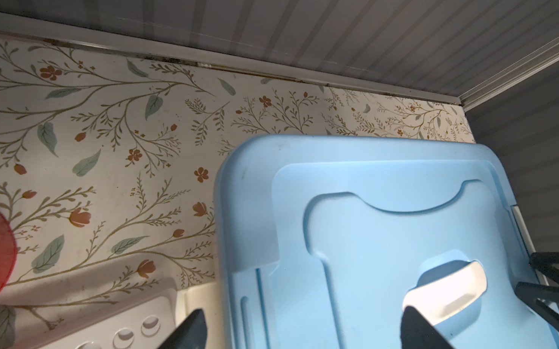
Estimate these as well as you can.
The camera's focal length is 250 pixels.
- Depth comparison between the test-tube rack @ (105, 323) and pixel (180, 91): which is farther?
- pixel (180, 91)
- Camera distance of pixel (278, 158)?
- about 0.150 meters
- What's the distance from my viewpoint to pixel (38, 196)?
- about 0.250 meters
